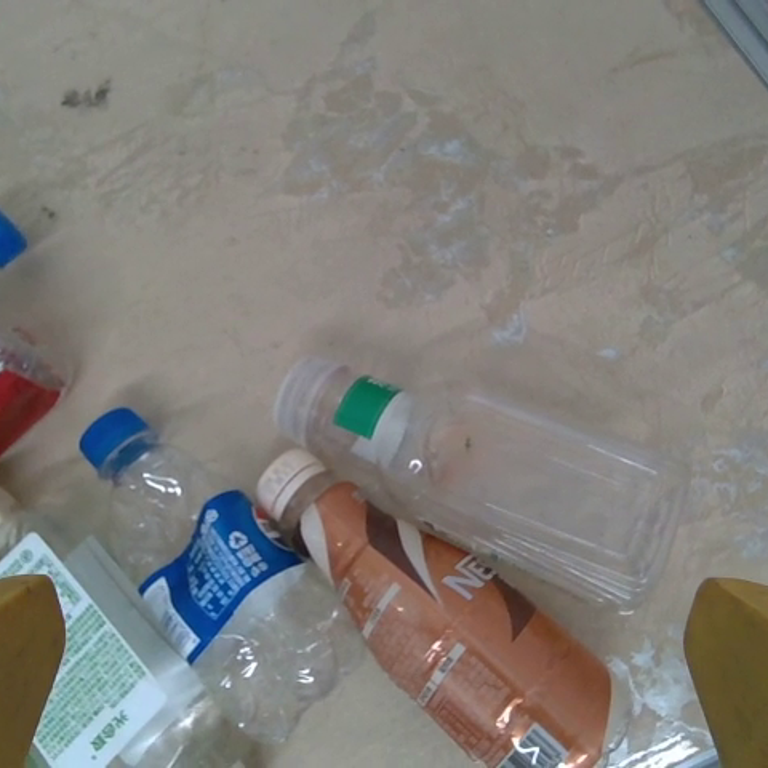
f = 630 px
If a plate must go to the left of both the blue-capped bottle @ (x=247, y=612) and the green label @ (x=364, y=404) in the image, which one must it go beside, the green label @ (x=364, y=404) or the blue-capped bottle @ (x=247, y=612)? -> The blue-capped bottle
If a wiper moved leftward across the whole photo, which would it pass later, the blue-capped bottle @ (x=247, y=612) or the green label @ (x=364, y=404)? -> The blue-capped bottle
